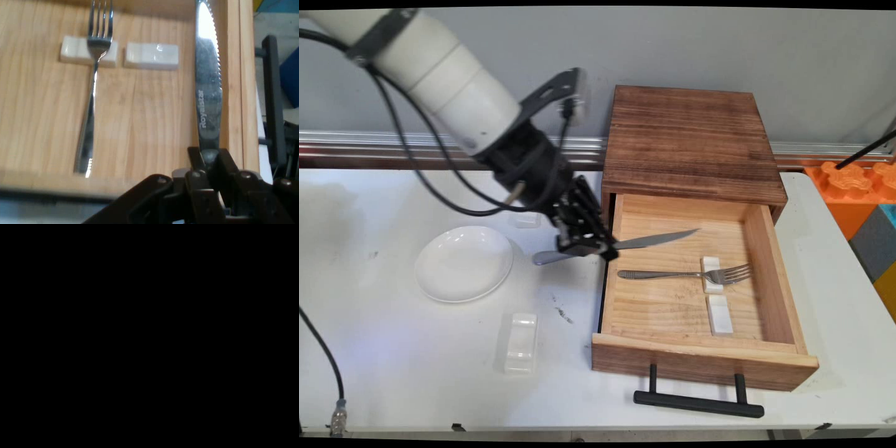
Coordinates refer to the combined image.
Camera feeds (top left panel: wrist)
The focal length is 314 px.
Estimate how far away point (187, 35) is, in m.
0.47
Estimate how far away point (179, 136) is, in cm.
41.1
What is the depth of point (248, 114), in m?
0.34
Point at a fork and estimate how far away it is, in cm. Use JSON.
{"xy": [91, 109], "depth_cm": 41.1}
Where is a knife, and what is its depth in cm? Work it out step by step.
Position in the image: (209, 88)
Endpoints: (195, 70), (219, 70)
Size in pixels = 219 - 195 = 24 px
Real size: about 1.4 cm
Distance = focal length * real size / size in pixels = 314 * 1.4 / 24 = 18.3 cm
